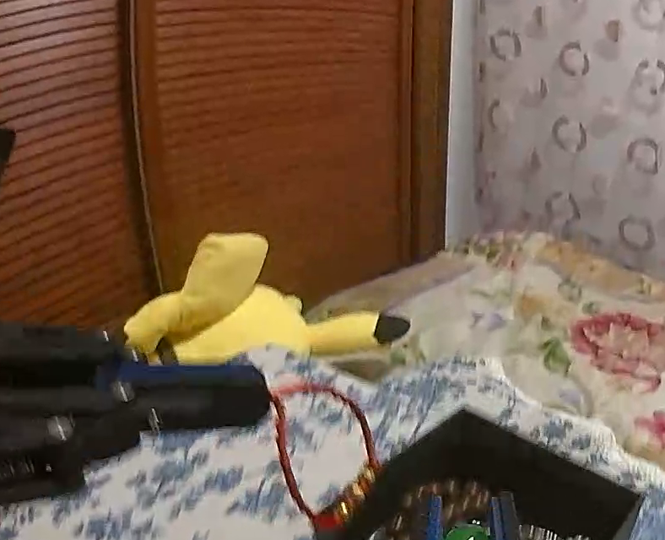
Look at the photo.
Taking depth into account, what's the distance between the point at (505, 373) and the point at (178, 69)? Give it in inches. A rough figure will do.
about 33 inches
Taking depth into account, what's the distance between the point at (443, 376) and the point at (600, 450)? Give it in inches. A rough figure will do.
about 11 inches
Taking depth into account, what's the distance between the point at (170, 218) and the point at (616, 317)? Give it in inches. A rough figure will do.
about 39 inches
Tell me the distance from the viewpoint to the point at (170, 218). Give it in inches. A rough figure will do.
about 37 inches
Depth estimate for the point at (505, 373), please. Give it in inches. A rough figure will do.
about 35 inches
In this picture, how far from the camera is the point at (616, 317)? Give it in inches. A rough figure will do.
about 42 inches
